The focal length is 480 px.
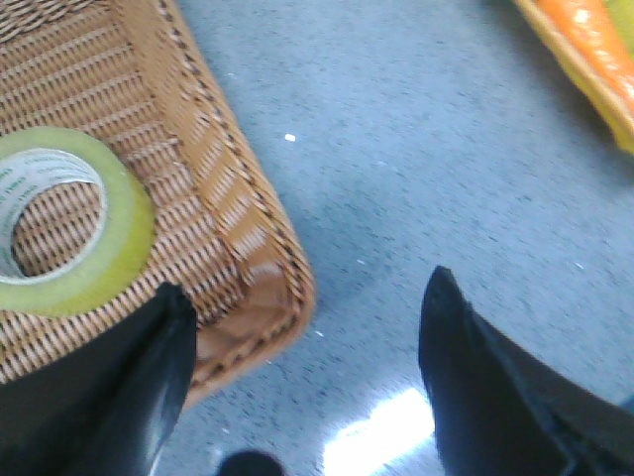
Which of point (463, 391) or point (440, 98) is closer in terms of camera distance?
point (463, 391)

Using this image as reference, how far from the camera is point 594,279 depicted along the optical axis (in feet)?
1.127

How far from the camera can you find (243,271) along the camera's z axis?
0.321 m

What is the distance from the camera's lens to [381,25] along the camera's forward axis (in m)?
0.406

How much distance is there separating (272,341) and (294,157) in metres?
0.154

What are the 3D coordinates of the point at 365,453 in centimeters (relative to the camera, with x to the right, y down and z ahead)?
(3.0, 14.9, 30.6)

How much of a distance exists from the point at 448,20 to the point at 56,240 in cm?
34.5

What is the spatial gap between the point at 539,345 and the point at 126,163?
1.021ft

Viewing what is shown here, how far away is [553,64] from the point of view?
39.3cm

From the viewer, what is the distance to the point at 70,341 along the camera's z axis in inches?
12.30

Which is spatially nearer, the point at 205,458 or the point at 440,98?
the point at 205,458

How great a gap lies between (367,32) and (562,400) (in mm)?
377

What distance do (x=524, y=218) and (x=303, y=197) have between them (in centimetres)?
16.2

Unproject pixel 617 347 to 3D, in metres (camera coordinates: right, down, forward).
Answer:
(0.202, 0.088, 0.330)

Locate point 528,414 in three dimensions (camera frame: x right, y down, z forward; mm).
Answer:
(31, 29, 72)

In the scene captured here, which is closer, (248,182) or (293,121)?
(248,182)

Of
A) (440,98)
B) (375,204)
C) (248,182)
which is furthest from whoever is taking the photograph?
(440,98)

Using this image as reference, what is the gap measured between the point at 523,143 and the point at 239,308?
0.804 ft

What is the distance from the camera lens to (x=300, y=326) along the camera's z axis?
0.872 ft

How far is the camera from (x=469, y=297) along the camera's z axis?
338 mm

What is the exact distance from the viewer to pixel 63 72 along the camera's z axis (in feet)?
1.207

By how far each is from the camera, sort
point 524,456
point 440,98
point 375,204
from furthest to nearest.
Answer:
point 440,98, point 375,204, point 524,456

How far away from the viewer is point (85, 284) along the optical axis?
0.270 metres
